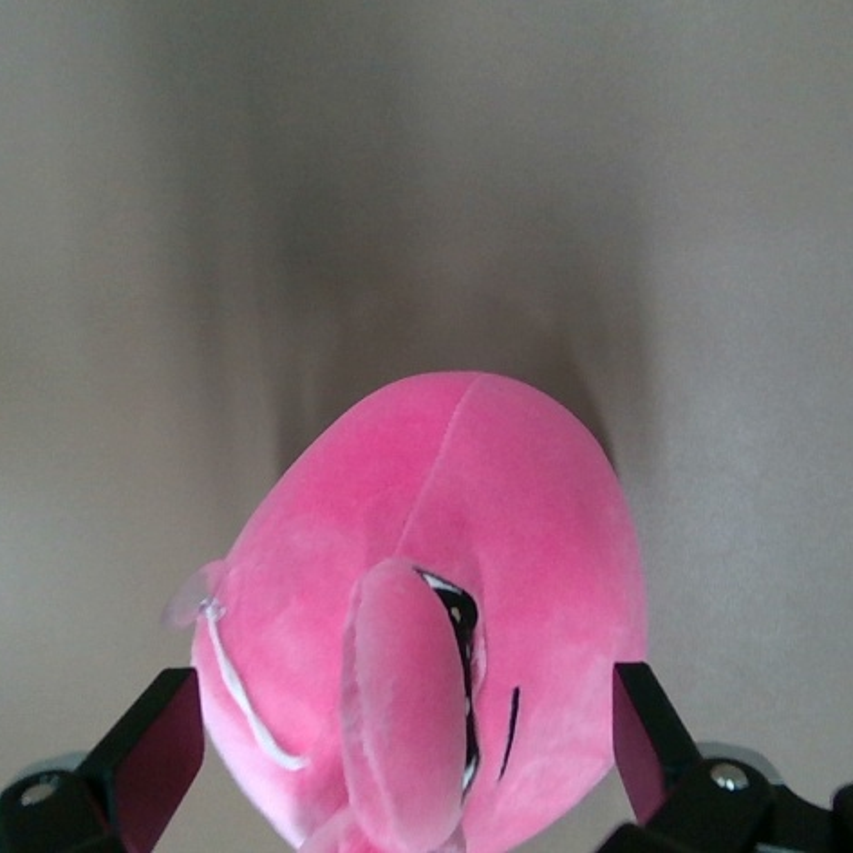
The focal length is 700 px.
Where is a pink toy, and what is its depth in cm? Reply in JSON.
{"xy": [423, 608], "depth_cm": 17.8}
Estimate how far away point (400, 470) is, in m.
0.214
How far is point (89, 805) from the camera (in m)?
0.102
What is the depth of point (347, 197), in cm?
33.1
